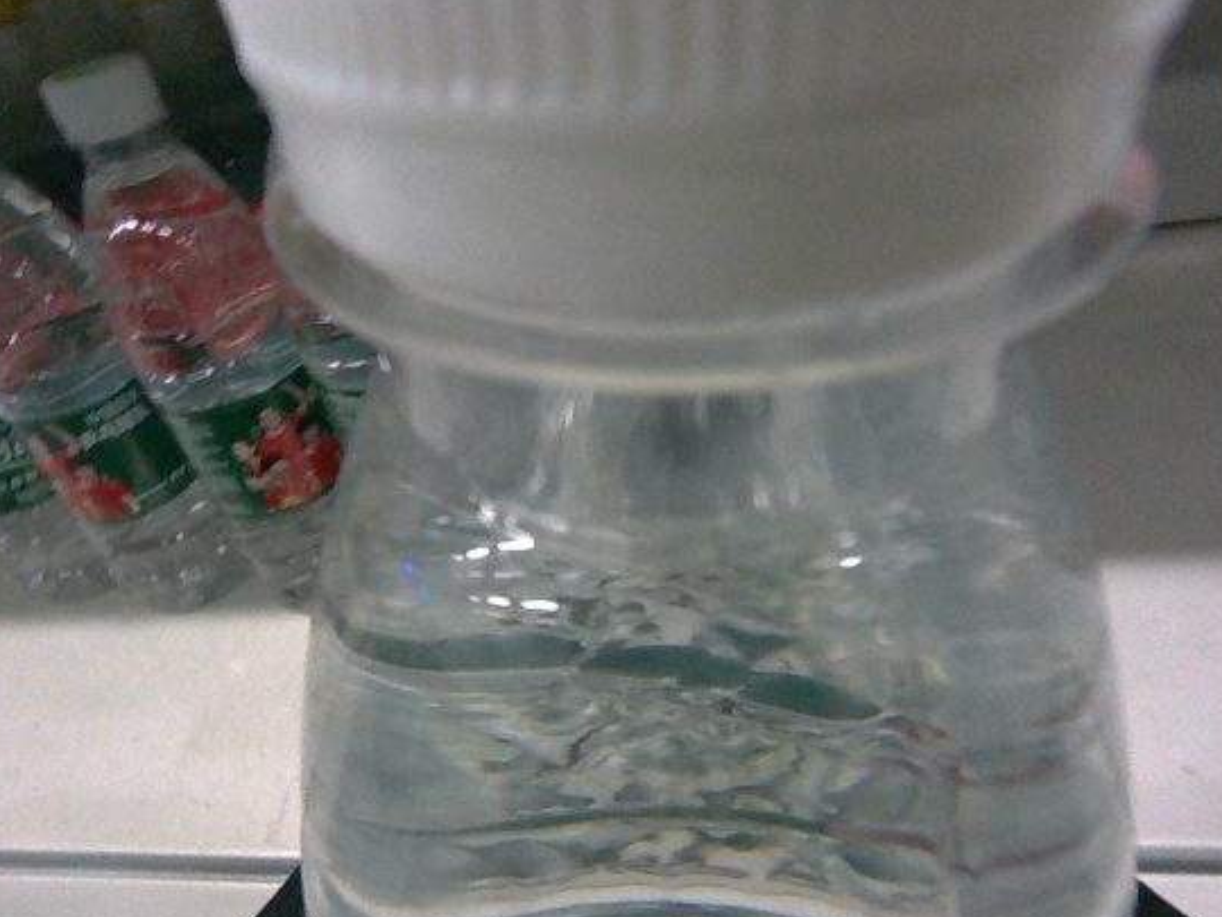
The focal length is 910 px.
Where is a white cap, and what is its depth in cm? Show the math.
Position in the image: (107, 98)
Edges: (53, 117), (154, 83)
Apparent span = √((154 - 53)² + (117 - 83)²) = 107 px
Actual span ≈ 3.2 cm
Distance = focal length × actual span / apparent span = 910 × 3.2 / 107 = 27.2 cm
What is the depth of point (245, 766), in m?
0.341
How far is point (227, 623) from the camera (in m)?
0.403
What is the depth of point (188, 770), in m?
0.344
